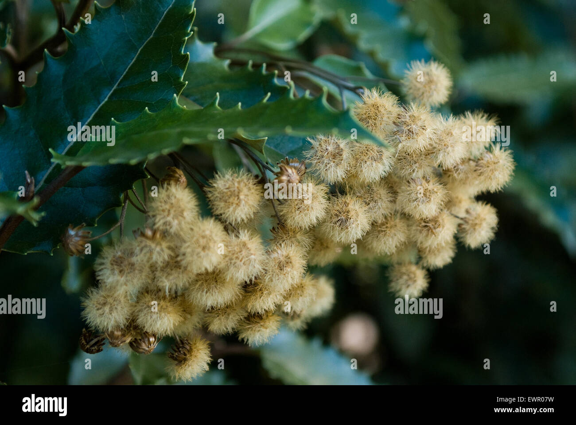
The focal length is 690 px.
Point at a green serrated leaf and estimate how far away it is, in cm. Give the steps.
Position in the image: (216, 124)
Endpoints: (52, 152), (349, 113)
Apparent span = sqrt((349 - 52)^2 + (152 - 113)^2) = 300 px
Physical span: about 5.7 cm
Depth = focal length * physical span / apparent span = 690 * 5.7 / 300 = 13.1 cm
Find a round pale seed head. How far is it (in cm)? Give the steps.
Position in the image: (427, 82)
Endpoints: (404, 73), (450, 92)
Apparent span = sqrt((450 - 404)^2 + (92 - 73)^2) = 50 px
Physical span: about 1.3 cm
Depth = focal length * physical span / apparent span = 690 * 1.3 / 50 = 17.9 cm
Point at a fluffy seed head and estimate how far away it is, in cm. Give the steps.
Position in the image: (234, 195)
Endpoints: (209, 183), (259, 208)
Apparent span = sqrt((259 - 209)^2 + (208 - 183)^2) = 56 px
Physical span: about 1.2 cm
Depth = focal length * physical span / apparent span = 690 * 1.2 / 56 = 14.8 cm
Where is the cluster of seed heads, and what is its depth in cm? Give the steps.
Position in the image: (306, 231)
Endpoints: (82, 338), (496, 144)
Apparent span = sqrt((496 - 82)^2 + (338 - 144)^2) = 457 px
Physical span: about 10.3 cm
Depth = focal length * physical span / apparent span = 690 * 10.3 / 457 = 15.6 cm
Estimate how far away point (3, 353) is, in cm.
23.7
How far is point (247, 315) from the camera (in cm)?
15.9
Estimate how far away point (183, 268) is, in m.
0.145
